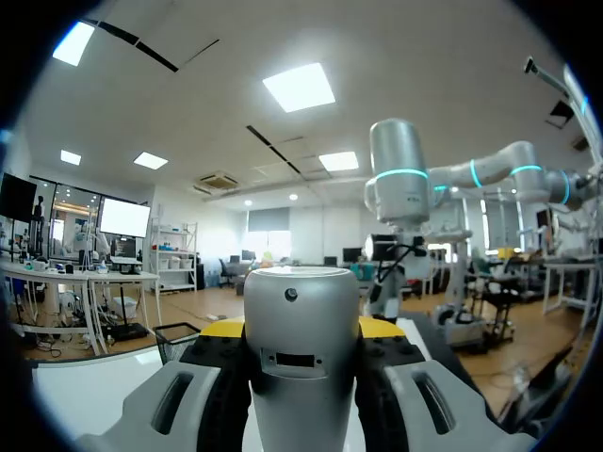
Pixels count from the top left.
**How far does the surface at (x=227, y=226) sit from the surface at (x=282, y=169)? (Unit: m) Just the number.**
3.18

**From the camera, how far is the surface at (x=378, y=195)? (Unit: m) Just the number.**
0.32

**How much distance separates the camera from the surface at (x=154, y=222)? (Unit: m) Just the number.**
3.77

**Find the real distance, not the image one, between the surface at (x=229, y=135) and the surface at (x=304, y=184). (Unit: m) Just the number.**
2.13

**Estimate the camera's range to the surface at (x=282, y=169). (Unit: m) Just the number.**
3.70

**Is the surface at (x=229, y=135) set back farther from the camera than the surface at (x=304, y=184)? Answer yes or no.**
no

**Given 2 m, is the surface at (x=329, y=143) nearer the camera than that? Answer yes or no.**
no

